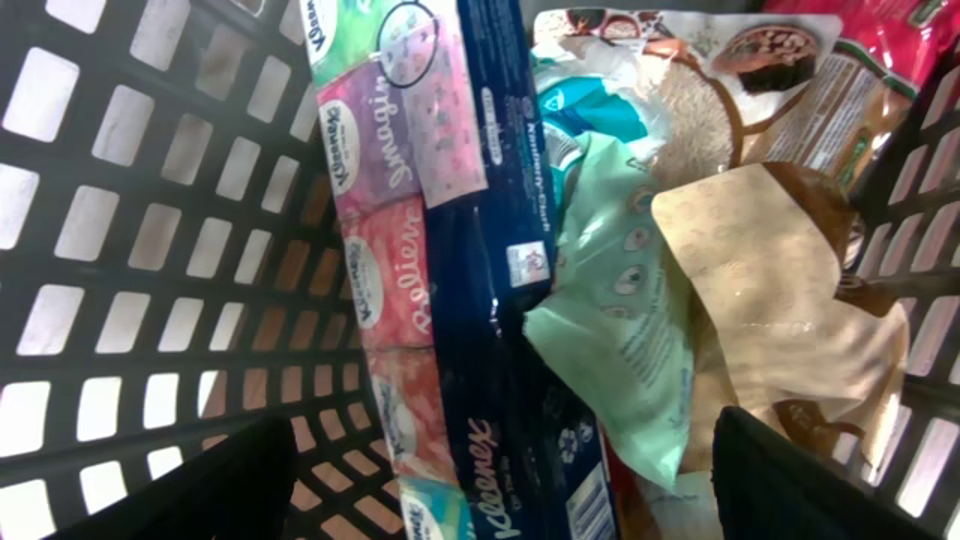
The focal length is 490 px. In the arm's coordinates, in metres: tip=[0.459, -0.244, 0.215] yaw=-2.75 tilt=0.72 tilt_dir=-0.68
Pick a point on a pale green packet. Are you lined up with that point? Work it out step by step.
Pale green packet: at (605, 329)
Going straight down, the gripper lands at: (563, 406)
Gap right in the picture: about 0.016 m
Gap up in the picture: about 0.025 m
Picture right, in the arm's axes = (cos(yaw), sin(yaw)) = (cos(-2.75), sin(-2.75)) = (-0.924, -0.382)
Picture up, in the arm's axes = (-sin(yaw), cos(yaw)) = (0.382, -0.924)
Move = gap right * picture right + gap up * picture up = 0.016 * (-0.924, -0.382) + 0.025 * (0.382, -0.924) = (-0.005, -0.029) m
New position = tip + move = (0.459, -0.244) + (-0.005, -0.029) = (0.454, -0.273) m
Distance to move = sqrt((-0.005)^2 + (-0.029)^2) = 0.029 m
Lined up (within 0.02 m)? 0.029 >= 0.02, so no
